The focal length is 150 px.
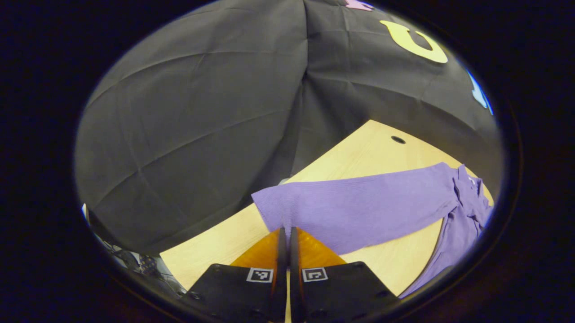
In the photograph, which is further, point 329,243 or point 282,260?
point 329,243

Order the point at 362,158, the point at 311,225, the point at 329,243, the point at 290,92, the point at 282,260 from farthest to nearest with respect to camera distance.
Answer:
the point at 290,92, the point at 362,158, the point at 311,225, the point at 329,243, the point at 282,260

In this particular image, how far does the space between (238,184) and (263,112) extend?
1.481ft

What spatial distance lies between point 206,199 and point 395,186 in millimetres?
740

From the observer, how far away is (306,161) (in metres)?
1.120

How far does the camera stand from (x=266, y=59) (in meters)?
0.518

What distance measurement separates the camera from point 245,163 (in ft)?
2.406

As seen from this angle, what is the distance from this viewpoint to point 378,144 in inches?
14.04

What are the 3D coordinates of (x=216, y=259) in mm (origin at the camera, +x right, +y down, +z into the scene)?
(-77, 117, 110)

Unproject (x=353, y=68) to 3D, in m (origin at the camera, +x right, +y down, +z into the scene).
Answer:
(0.336, -0.558, 0.515)

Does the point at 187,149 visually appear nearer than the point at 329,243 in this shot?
No

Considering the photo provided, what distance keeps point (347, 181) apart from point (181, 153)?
0.569 meters

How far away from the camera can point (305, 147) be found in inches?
41.40

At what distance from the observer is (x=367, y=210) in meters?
0.167

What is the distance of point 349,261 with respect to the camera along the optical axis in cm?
11.3

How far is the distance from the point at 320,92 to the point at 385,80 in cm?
39.7

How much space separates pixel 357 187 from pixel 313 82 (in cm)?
80.6

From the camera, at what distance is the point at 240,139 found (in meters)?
0.647

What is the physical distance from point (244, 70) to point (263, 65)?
111 mm

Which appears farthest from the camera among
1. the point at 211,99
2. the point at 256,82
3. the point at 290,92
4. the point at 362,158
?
the point at 290,92

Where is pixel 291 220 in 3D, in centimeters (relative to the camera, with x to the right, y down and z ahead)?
(0.5, 7.5, 15.8)

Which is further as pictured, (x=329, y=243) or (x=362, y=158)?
(x=362, y=158)

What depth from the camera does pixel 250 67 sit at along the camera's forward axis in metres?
0.494
